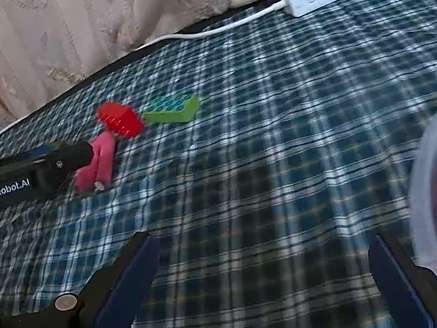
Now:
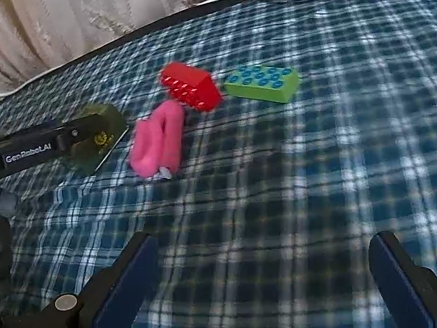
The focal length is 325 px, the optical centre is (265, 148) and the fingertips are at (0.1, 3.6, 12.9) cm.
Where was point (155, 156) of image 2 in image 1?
[93, 175]
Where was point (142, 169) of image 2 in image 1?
[84, 186]
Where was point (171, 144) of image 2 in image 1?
[104, 165]
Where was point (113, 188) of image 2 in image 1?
[65, 204]
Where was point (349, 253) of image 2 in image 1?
[218, 226]
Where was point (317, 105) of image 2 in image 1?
[210, 119]
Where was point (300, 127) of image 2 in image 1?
[195, 138]
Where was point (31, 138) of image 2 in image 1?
[5, 173]
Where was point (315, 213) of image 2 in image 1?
[198, 198]
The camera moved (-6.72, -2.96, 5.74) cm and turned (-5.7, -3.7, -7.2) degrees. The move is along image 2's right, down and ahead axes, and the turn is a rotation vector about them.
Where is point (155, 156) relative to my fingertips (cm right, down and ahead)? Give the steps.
In image 1: (93, 175)
Lens distortion: too large to triangulate
Depth by eye ≈ 24.1 cm
Right of the camera ≈ -8.5 cm
Down from the camera ≈ 0.6 cm
Offset = (right, down, depth) - fingertips = (-8.5, 0.6, 24.1) - (0.1, 3.6, 12.9) = (-8.6, -3.0, 11.2) cm
Between the fingers? no
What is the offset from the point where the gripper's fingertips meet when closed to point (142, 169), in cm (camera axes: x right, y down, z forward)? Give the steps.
In image 1: (84, 186)
Lens distortion: large, but it has little effect on this depth
Corrected for the turn = (84, 186) rotated by (5.7, 3.7, 7.2) degrees = (110, 132)
Shift in y = 132 - 169 = -37 px
Pixels from centre = 132 - 148 = -16 px
Depth = (focal length · move down - pixels from centre · move ahead) / shift = (325 · (-2.96) - (-16) · 5.74) / (-37) = (-962 - (-91.84)) / (-37) = -870.16 / (-37) = 23.5 cm
Right of the camera ≈ -9.4 cm
Down from the camera ≈ 1.6 cm
Offset = (right, down, depth) - fingertips = (-9.4, 1.6, 23.5) - (0.1, 3.6, 12.9) = (-9.5, -2.0, 10.6) cm
Between the fingers? no
